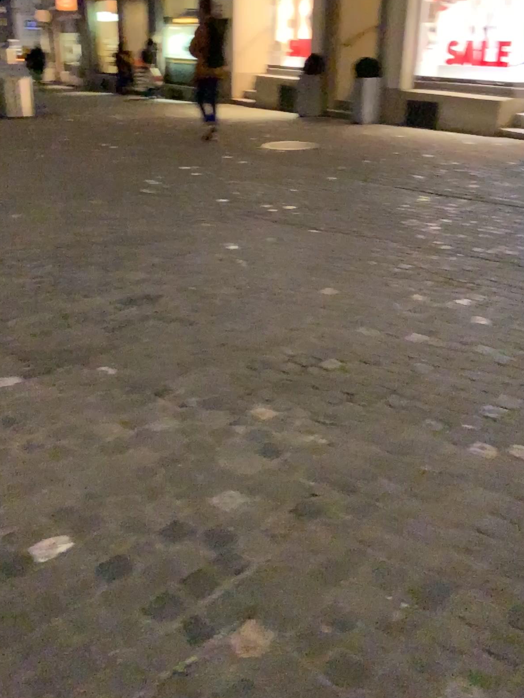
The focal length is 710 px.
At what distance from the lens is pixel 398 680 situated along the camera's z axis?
150cm

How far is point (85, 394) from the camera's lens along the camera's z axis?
8.73ft

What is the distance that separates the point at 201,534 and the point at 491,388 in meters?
1.35

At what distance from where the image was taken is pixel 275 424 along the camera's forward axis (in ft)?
8.06

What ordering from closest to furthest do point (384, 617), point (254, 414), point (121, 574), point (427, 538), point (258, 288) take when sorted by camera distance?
point (384, 617), point (121, 574), point (427, 538), point (254, 414), point (258, 288)

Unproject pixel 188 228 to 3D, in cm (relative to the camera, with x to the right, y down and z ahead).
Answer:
(-51, -84, 486)

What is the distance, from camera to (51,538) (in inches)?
75.4

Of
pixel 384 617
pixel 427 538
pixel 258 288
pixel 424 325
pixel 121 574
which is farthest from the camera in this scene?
pixel 258 288

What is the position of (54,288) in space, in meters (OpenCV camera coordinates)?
(-1.10, -0.32, 3.74)

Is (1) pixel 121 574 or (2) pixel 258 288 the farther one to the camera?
(2) pixel 258 288

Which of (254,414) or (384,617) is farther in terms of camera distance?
(254,414)

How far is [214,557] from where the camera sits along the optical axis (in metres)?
1.84

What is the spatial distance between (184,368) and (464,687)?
1.68 metres

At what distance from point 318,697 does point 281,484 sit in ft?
2.42

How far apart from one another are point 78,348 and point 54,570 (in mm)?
1396

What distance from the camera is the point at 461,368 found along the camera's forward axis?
2.86 m

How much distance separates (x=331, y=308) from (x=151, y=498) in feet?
5.48

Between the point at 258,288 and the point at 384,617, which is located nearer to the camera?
the point at 384,617

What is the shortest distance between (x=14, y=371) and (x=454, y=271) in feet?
8.09

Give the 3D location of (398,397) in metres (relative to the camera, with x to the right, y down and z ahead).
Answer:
(0.50, 0.18, 2.63)

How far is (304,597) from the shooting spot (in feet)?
5.61

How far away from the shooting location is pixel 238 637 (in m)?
1.60

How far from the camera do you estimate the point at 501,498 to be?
208cm
